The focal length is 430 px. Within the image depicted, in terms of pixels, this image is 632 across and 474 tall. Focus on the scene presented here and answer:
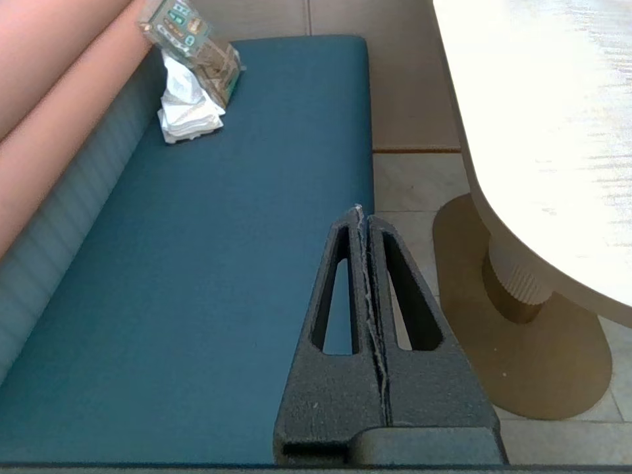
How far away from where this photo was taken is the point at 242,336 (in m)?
0.632

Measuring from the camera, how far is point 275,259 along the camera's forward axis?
0.731 meters

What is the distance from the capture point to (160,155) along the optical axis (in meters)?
0.969

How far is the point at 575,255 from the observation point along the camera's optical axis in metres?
0.311

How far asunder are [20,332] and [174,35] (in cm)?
71.7

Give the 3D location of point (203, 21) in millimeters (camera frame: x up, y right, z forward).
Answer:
(554, -288, 1104)

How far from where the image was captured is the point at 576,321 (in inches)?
44.31

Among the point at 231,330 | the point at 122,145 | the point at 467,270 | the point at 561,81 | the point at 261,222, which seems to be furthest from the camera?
the point at 467,270

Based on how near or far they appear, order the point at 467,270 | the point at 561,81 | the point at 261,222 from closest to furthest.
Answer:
1. the point at 561,81
2. the point at 261,222
3. the point at 467,270

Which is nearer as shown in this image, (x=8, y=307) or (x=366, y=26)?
(x=8, y=307)

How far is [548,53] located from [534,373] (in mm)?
807

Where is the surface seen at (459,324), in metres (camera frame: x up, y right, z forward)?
(-0.234, 0.385, 1.143)

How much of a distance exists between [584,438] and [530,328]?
27.7cm

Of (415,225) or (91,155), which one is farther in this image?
(415,225)

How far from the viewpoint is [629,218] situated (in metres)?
0.332

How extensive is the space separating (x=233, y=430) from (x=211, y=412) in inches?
1.57

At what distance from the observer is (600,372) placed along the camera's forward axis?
3.387 feet

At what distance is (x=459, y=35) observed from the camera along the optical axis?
1.884 feet

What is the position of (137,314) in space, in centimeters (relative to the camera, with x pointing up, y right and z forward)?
(-12.2, -28.0, 67.3)

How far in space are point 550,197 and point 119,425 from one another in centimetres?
56.7

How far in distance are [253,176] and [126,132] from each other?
0.329 metres

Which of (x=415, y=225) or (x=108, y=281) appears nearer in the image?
(x=108, y=281)

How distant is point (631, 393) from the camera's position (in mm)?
1007
